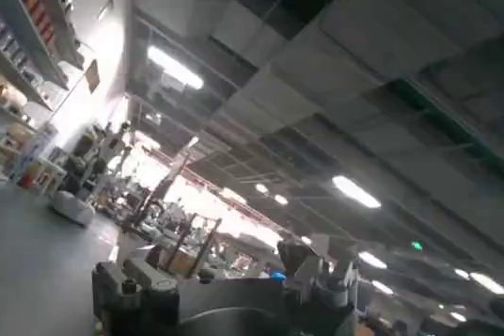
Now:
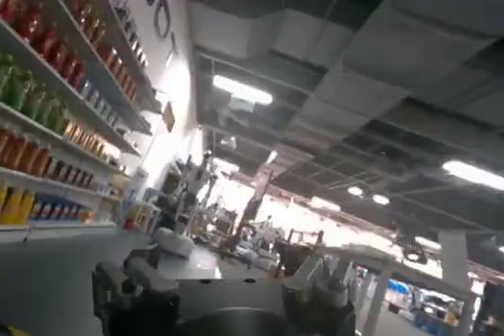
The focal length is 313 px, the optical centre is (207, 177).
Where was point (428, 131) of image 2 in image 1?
[327, 147]
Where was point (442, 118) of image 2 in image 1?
[340, 138]
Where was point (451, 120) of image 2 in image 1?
[347, 142]
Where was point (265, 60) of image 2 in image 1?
[203, 44]
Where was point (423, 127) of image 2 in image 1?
[325, 142]
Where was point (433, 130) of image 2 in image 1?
[332, 147]
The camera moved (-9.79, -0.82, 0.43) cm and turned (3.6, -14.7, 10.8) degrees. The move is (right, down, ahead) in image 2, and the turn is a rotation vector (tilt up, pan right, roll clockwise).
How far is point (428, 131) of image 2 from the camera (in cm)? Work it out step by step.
Match in image 1: (327, 147)
Lens distortion: small
Without the rotation = (327, 147) rotated by (-3.6, 14.7, -10.8) degrees = (422, 131)
Parallax in x = 422 - 428 = -6 px, too small to triangulate
Estimated depth ≈ 419.5 cm
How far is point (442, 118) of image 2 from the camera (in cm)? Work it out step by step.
Match in image 1: (340, 138)
Lens distortion: small
Without the rotation = (340, 138) rotated by (-3.6, 14.7, -10.8) degrees = (437, 117)
Parallax in x = 437 - 442 = -5 px, too small to triangulate
Estimated depth ≈ 418.7 cm
